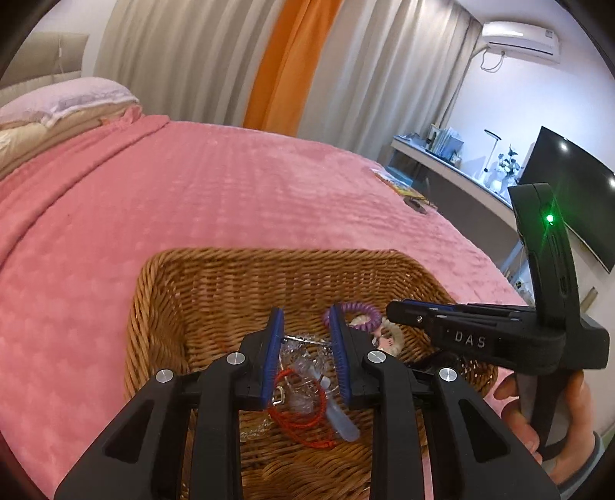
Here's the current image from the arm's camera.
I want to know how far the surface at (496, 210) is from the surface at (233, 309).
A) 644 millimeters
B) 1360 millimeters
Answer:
B) 1360 millimeters
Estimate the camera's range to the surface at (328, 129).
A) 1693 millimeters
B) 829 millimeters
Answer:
A) 1693 millimeters
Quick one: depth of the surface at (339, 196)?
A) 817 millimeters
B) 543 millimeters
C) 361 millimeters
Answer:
B) 543 millimeters
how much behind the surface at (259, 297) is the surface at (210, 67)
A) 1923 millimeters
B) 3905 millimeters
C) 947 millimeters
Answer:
C) 947 millimeters
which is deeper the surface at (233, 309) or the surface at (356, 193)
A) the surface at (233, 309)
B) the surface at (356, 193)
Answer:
B) the surface at (356, 193)
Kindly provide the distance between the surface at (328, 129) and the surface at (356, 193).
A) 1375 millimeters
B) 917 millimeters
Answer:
A) 1375 millimeters
